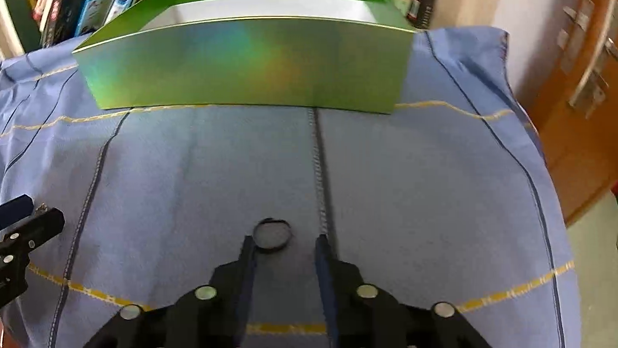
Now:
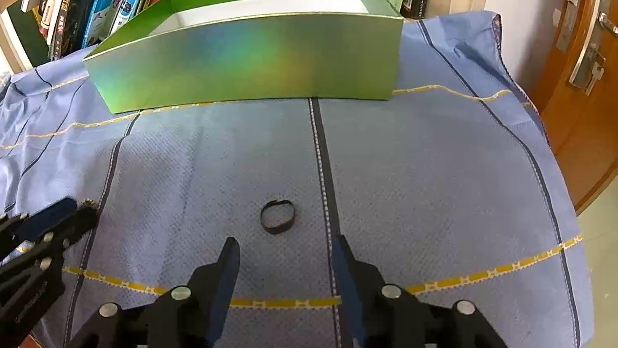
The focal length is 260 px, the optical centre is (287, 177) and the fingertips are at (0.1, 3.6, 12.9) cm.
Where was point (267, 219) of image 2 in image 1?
[261, 238]
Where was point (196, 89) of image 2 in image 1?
[191, 90]
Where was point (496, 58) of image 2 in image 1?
[501, 76]
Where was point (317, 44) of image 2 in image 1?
[321, 50]
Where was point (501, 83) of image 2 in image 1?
[503, 102]
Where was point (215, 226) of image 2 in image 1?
[206, 242]
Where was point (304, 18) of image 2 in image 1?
[309, 23]
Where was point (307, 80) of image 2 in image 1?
[308, 88]
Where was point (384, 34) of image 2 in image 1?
[391, 45]
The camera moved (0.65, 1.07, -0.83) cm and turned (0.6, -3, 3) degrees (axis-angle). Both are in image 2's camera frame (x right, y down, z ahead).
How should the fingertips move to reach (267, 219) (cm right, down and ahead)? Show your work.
Same point in image 1: (261, 238)
Lens distortion: small
Without the rotation = (261, 238) rotated by (-0.6, 3, -3) degrees = (278, 242)
Disparity in y = 242 - 219 = 23 px
Pixels from centre = 242 - 177 = 65 px
Depth = (focal length × move down - pixels from centre × move ahead) / disparity = (260 × 1.07 - 65 × (-0.83)) / 23 = (278.2 - (-53.95)) / 23 = 332.15 / 23 = 14.4 cm
Right of the camera = (x - centre x) × depth / focal length = (267 - 287) × 14.4 / 260 = -1.1 cm
Down from the camera = (y - centre y) × depth / focal length = (219 - 177) × 14.4 / 260 = 2.3 cm
From the fingertips = (right, down, depth) - fingertips = (-1.1, 2.3, 14.4) - (0.1, 3.6, 12.9) = (-1.2, -1.3, 1.5) cm
If I closed now, would that point be between the fingertips? no
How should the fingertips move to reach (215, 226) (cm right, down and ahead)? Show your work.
Same point in image 1: (206, 242)
Lens distortion: too large to triangulate
Depth by eye ≈ 14.1 cm
Right of the camera ≈ -4.1 cm
Down from the camera ≈ 2.7 cm
From the fingertips = (right, down, depth) - fingertips = (-4.1, 2.7, 14.1) - (0.1, 3.6, 12.9) = (-4.2, -0.9, 1.2) cm
If I closed now, would that point be between the fingertips? maybe
